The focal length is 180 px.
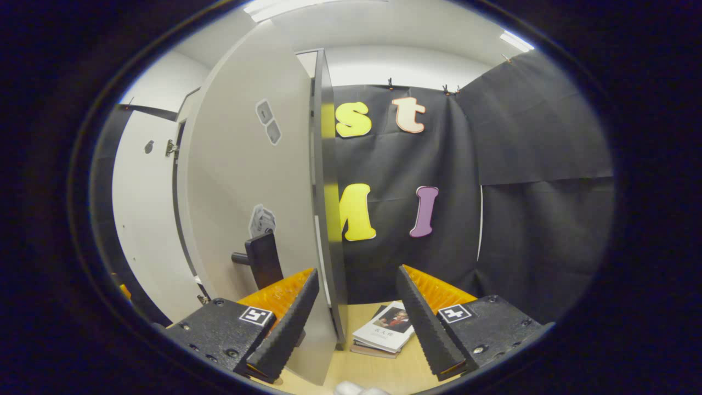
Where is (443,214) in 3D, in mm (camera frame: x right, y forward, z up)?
(496, 856, -84)

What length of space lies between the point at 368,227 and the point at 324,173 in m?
0.598

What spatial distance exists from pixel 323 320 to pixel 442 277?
2.808 feet

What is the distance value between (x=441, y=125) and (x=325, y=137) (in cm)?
82.6

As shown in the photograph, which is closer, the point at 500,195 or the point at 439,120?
the point at 500,195

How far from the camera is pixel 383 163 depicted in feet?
2.877

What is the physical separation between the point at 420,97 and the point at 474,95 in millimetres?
358

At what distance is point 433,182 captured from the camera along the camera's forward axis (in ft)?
2.816

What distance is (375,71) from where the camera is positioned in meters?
0.846

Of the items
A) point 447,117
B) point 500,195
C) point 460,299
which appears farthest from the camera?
point 447,117

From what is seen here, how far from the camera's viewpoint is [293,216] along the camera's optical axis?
253mm

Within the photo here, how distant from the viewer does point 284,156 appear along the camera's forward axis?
22.9cm

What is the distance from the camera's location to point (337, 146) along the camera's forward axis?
2.893ft

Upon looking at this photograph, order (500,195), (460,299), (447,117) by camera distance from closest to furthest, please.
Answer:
(460,299) → (500,195) → (447,117)

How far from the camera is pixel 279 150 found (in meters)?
0.215

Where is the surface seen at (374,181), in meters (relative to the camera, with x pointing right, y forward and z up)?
(0.118, 0.881, 0.111)

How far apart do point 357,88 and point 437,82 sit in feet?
1.865

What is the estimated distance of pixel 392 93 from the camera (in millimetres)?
860

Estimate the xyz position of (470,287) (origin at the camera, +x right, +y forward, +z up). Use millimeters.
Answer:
(794, 830, -651)

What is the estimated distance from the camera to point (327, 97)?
0.384 metres

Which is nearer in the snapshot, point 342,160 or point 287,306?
point 287,306

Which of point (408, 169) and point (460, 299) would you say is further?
point (408, 169)

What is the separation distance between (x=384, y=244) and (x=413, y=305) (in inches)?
32.26
